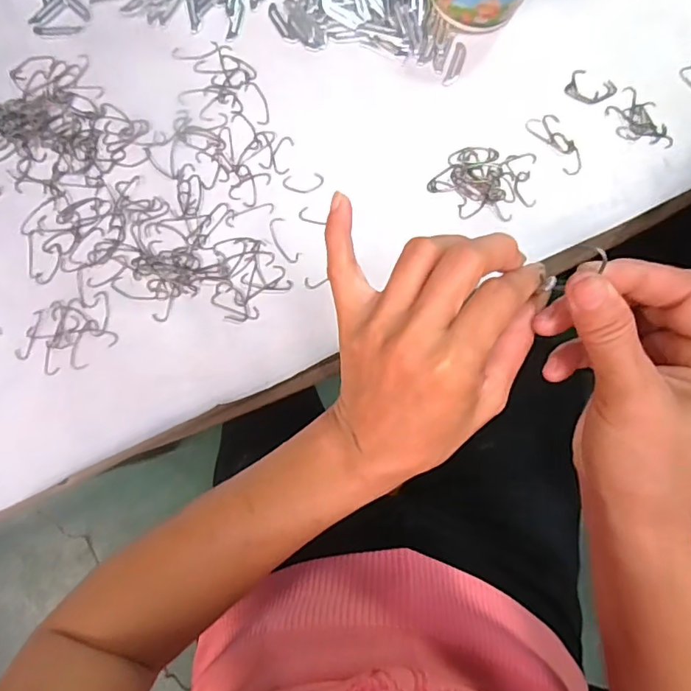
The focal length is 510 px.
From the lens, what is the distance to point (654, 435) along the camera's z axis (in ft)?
0.669

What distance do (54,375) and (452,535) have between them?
353 millimetres

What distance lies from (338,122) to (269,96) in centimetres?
6.2

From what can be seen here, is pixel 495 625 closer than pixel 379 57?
Yes

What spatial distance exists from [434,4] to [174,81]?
0.756ft

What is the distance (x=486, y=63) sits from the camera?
0.437 m

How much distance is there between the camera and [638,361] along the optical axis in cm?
20.4

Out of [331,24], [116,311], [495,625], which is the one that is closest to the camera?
[495,625]

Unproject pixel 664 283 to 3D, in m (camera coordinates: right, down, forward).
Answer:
(0.126, -0.025, 0.206)

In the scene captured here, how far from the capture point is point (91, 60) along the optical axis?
417mm

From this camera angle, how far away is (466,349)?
20.8cm

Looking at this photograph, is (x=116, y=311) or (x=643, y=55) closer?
(x=116, y=311)

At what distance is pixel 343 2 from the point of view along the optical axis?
0.426 m

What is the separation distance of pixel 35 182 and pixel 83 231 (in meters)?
0.058

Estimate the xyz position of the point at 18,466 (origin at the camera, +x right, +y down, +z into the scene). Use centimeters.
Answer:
(-24.6, 9.0, 36.8)

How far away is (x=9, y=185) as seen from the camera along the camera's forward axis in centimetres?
39.7

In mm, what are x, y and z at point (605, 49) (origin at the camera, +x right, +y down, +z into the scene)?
(223, -255, 442)

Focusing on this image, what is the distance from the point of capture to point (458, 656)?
320 mm

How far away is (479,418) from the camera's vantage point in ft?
0.771

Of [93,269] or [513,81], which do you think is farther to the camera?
[513,81]

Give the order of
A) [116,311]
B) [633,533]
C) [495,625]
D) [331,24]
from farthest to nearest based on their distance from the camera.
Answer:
[331,24] > [116,311] > [495,625] > [633,533]

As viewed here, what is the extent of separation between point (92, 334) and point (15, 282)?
0.250 feet

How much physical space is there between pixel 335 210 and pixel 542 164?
0.866ft
